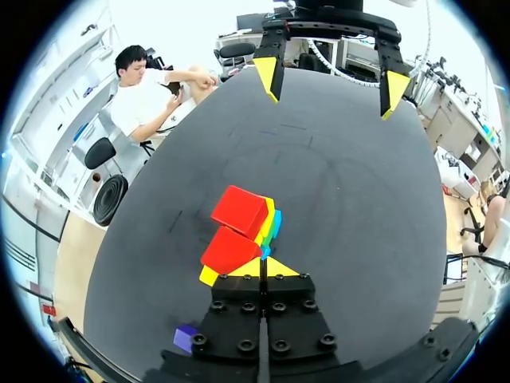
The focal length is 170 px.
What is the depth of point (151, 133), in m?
0.91
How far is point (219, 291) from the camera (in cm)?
6.5
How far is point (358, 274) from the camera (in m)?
0.18
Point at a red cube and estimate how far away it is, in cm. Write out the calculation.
Pixel: (241, 211)
Edges: (232, 228), (250, 193)
Size in the image = sqrt((250 - 232)^2 + (228 - 193)^2) = 39 px
True size: about 2.9 cm
Distance = focal length * true size / size in the image = 170 * 2.9 / 39 = 12.6 cm
